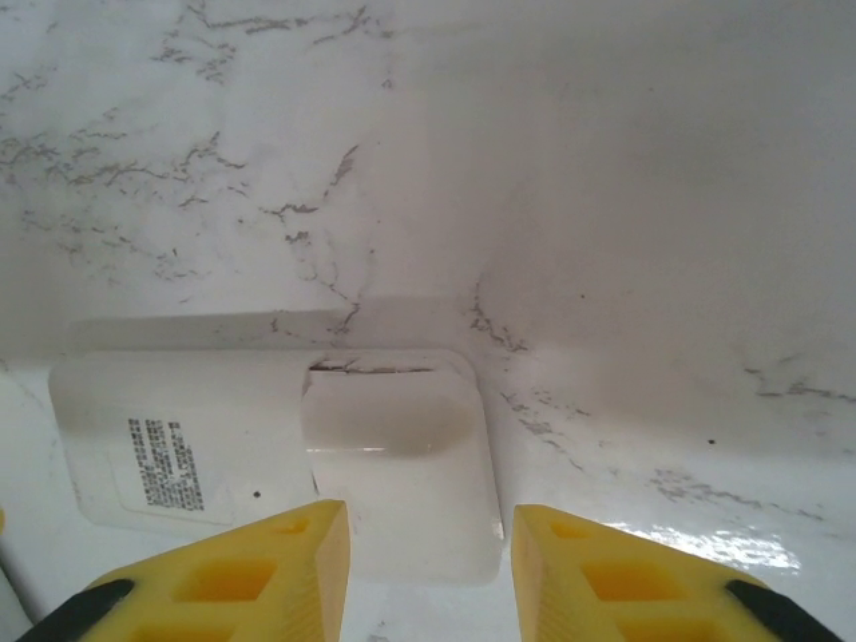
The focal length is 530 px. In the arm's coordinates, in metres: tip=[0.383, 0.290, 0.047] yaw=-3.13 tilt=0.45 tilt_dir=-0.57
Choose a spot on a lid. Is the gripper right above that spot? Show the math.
Lid: at (395, 455)
Where the gripper would land: (472, 472)
Gap right in the picture ≈ -0.017 m
Gap up in the picture ≈ 0.003 m
Picture right, in the arm's axes = (cos(yaw), sin(yaw)) = (cos(-3.13), sin(-3.13)) = (-1.000, -0.012)
Picture up, in the arm's axes = (-sin(yaw), cos(yaw)) = (0.012, -1.000)
Move = gap right * picture right + gap up * picture up = -0.017 * (-1.000, -0.012) + 0.003 * (0.012, -1.000) = (0.017, -0.003) m
Goal = tip + move = (0.383, 0.290) + (0.017, -0.003) = (0.400, 0.287) m
Length of the move = sqrt(0.017^2 + (-0.003)^2) = 0.017 m
Lined up (within 0.02 m)? 0.017 < 0.02, so yes
